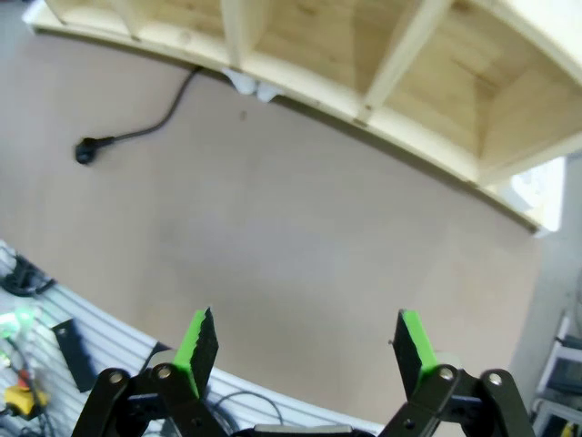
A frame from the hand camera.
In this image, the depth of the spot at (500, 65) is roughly 39 cm.
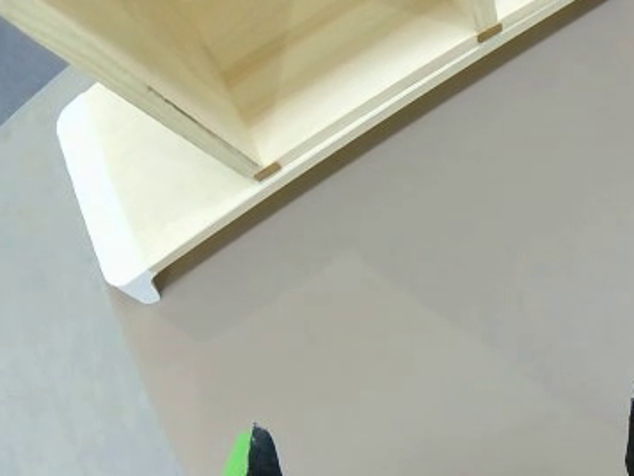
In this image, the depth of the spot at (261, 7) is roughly 50 cm.
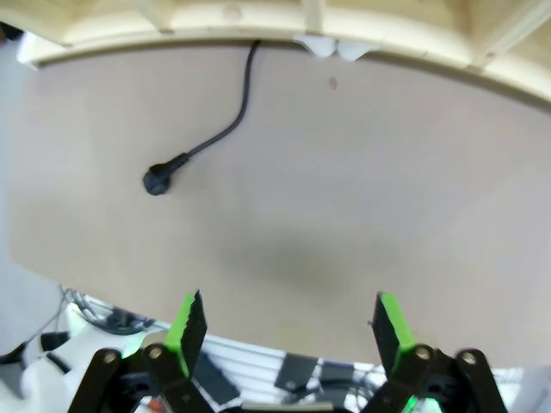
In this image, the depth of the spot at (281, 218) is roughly 39 cm.
